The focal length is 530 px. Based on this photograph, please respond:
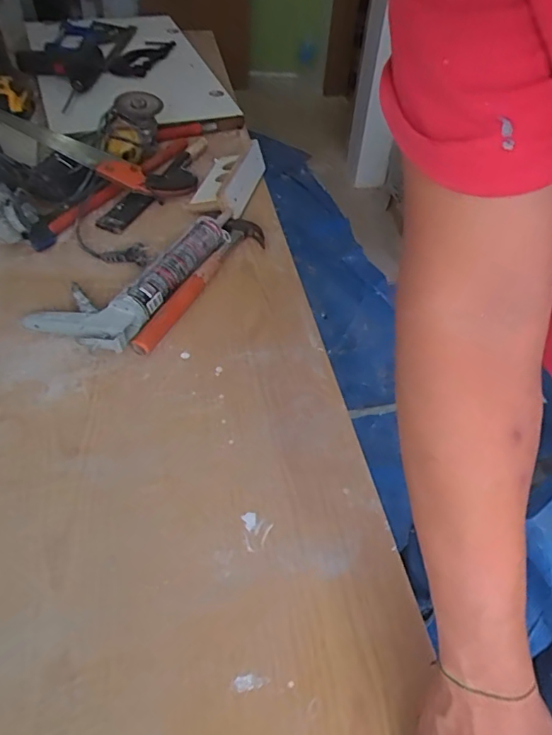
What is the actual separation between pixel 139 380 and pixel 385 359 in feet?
3.28

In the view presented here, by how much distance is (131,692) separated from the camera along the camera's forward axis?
0.45 metres

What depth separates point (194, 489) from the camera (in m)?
0.58

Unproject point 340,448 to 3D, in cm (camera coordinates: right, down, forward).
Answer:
(7.6, 9.6, 62.9)

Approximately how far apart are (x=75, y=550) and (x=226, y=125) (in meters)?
0.93

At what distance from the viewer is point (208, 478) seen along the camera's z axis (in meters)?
0.59

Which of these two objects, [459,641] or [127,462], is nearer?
[459,641]

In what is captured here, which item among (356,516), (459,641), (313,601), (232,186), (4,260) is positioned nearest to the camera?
(459,641)

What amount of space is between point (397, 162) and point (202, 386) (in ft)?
5.75

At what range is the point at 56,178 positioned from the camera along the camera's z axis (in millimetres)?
892

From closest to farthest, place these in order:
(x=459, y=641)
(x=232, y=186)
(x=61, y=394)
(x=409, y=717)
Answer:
(x=459, y=641), (x=409, y=717), (x=61, y=394), (x=232, y=186)

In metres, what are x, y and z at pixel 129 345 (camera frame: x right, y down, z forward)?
(-0.187, -0.028, 0.684)

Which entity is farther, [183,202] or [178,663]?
[183,202]

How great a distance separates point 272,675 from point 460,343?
1.157 feet

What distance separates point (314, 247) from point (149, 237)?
107.4cm

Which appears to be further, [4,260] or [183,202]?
[183,202]

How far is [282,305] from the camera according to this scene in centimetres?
79.2

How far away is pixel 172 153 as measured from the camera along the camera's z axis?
1.05 meters

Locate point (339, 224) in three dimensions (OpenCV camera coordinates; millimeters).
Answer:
(245, -555, 2064)

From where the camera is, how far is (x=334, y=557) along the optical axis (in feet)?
1.78

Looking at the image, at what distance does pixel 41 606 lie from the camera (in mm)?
492

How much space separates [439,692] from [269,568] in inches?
7.83

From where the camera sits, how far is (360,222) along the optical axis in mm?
2077
